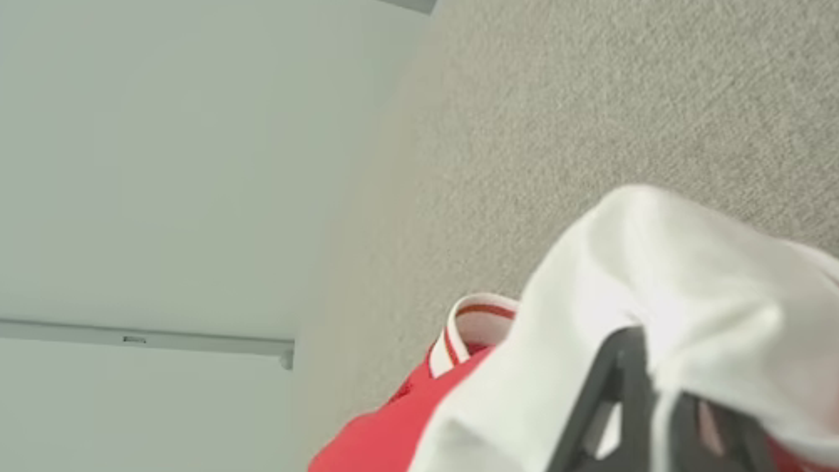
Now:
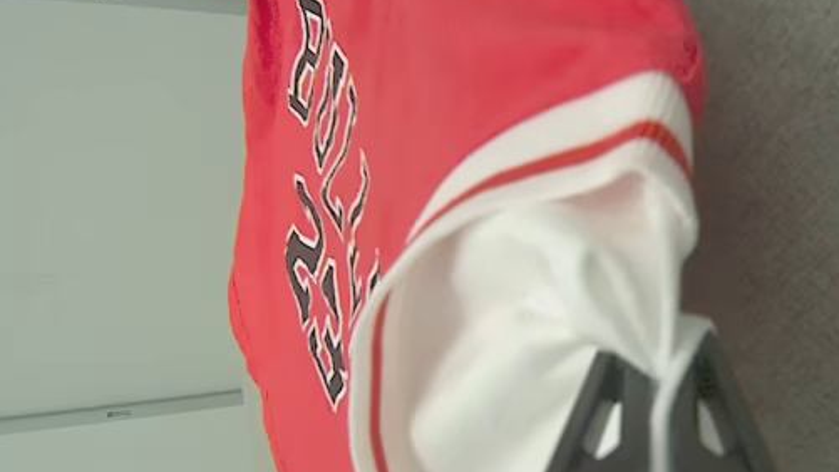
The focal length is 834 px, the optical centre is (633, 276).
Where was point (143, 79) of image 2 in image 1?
[250, 35]
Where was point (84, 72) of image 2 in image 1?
[192, 17]
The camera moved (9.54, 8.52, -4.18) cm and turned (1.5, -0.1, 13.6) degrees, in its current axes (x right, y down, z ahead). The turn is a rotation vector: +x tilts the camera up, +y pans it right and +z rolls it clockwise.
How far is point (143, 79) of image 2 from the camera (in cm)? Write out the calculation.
Match in image 1: (250, 35)
Lens distortion: small
With the camera's turn undone = (250, 35) rotated by (-1.5, 0.1, -13.6) degrees = (211, 154)
Shift in y = 154 - 79 = 75 px
Pixels from centre = 154 - 276 = -122 px
Depth = (focal length · move down - pixels from centre · move ahead) / shift = (834 · 8.52 - (-122) · (-4.18)) / 75 = (7105.68 - 509.96) / 75 = 6595.72 / 75 = 87.9 cm
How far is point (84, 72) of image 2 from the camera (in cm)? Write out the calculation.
Match in image 1: (192, 17)
Lens distortion: too large to triangulate
Estimated depth ≈ 82.9 cm
